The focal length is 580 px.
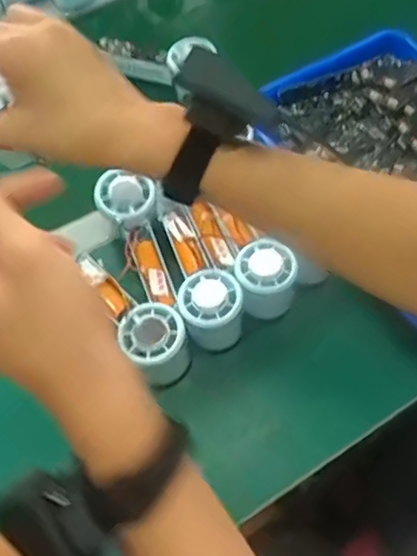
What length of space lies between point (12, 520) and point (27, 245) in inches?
5.25

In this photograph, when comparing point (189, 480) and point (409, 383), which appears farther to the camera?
point (409, 383)

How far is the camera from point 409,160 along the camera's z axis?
598 millimetres

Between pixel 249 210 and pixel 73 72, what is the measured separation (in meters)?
0.145

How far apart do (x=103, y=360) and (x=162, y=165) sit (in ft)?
0.476

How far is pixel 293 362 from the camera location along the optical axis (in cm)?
67.2

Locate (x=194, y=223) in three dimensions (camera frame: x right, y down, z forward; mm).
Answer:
(-14, -54, 573)

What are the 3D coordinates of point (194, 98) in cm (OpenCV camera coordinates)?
(-0.8, -11.0, 35.1)

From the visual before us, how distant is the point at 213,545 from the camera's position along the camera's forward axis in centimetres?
32.3

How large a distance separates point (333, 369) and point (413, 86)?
336 mm

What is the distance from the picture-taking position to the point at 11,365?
0.291m

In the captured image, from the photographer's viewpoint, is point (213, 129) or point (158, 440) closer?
point (158, 440)

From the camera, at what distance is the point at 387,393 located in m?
0.645

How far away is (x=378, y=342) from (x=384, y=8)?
58.9cm

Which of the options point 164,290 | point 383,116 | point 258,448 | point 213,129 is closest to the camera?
point 213,129

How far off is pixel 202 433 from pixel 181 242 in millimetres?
277

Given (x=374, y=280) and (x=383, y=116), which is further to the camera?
(x=383, y=116)

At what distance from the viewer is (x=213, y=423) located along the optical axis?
0.717 m

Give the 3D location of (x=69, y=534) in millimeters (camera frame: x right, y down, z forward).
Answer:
(-67, 124, 289)

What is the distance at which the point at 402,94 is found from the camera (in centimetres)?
62.9

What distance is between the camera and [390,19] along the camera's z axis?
0.908m

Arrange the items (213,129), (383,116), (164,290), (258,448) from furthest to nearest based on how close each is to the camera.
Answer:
(258,448)
(383,116)
(164,290)
(213,129)

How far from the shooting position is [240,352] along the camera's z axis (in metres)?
0.689
